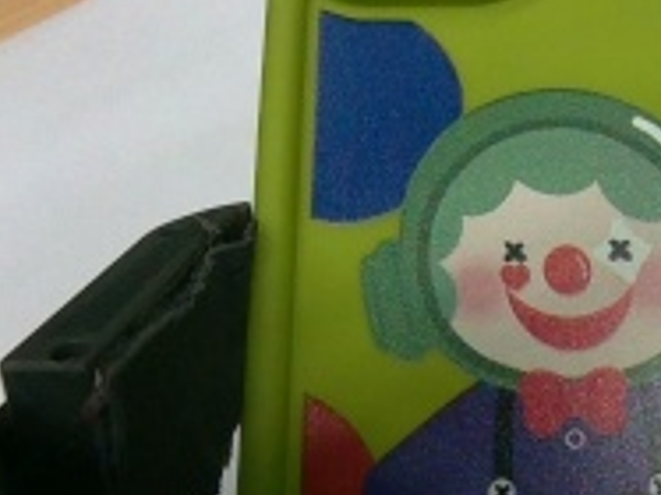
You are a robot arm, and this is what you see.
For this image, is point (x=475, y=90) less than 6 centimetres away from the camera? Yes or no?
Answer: no
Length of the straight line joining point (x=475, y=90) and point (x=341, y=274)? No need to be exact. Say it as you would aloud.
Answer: three centimetres
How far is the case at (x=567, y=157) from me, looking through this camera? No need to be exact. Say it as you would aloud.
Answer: eight centimetres
